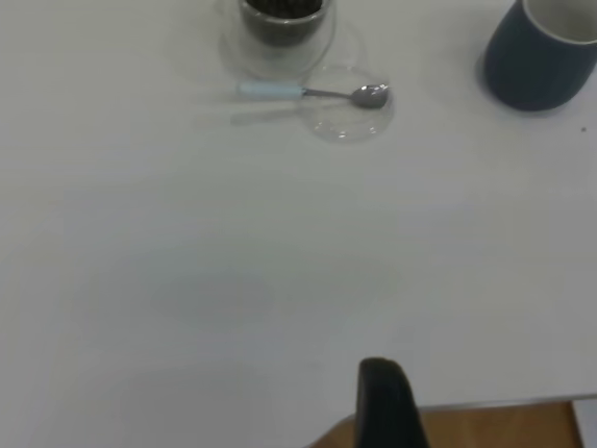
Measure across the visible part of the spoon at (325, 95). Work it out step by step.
Real size ≈ 13.3 cm
Edge pixels: (243, 95), (389, 96)
Size in the image = √((389 − 243)² + (96 − 95)²) = 146 px
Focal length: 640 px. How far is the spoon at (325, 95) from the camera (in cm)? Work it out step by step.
Depth = focal length × real size ÷ size in the image = 640 × 13.3 ÷ 146 = 58.3 cm
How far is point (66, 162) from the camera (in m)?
0.540
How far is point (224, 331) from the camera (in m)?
0.488
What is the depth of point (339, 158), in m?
0.562
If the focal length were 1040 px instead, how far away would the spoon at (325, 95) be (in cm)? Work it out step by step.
Depth = focal length × real size ÷ size in the image = 1040 × 13.3 ÷ 146 = 94.7 cm
